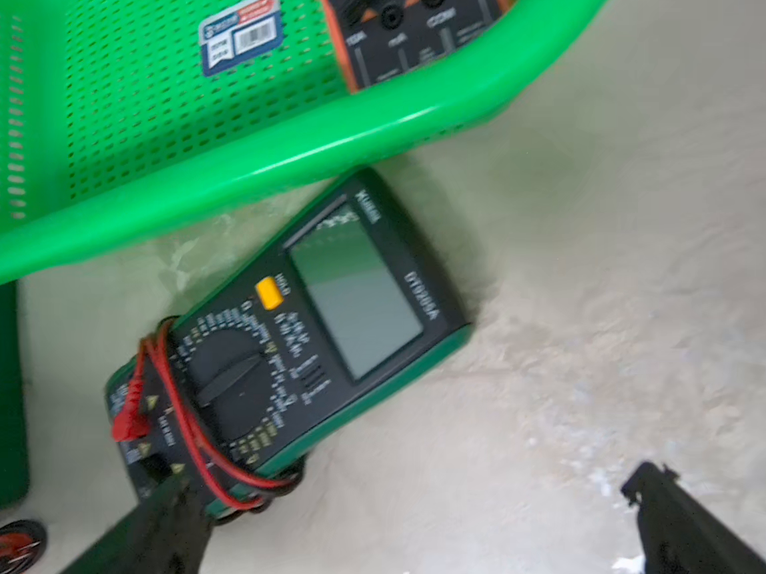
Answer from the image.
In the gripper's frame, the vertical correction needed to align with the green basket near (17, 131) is 2.2 cm up.
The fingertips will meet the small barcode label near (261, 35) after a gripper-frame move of 8.9 cm to the left, 7.5 cm up and 21.2 cm forward.
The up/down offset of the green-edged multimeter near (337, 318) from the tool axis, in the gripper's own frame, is 2.2 cm down.
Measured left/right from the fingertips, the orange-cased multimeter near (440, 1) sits 0.8 cm to the right.
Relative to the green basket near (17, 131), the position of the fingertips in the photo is lower.
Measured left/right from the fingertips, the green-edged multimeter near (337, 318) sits 3.4 cm to the left.
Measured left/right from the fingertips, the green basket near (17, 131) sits 25.5 cm to the left.
